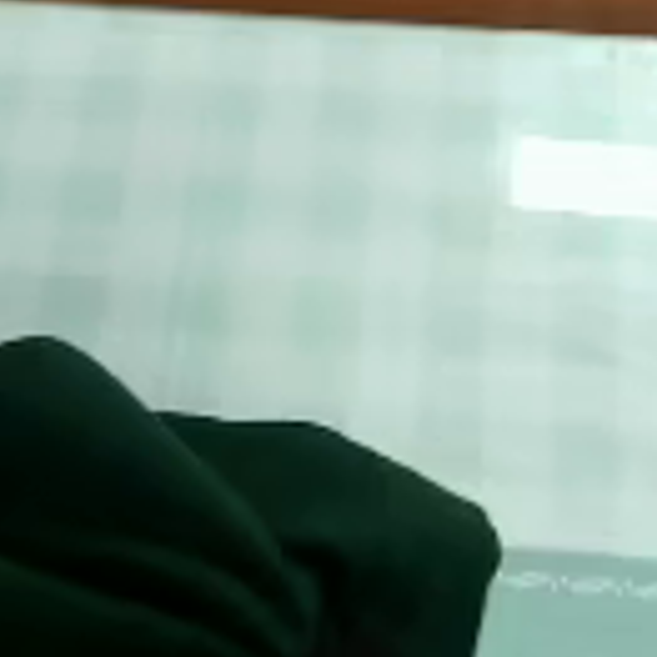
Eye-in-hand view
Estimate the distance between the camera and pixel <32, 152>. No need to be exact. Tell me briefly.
78 cm.

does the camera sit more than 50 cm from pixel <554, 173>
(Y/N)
Y

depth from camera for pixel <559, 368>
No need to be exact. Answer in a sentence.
Pixel <559, 368> sits about 71 cm away.

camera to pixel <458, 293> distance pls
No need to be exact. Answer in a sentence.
Its depth is about 73 cm.

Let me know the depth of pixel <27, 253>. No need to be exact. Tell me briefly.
Maybe 74 cm.

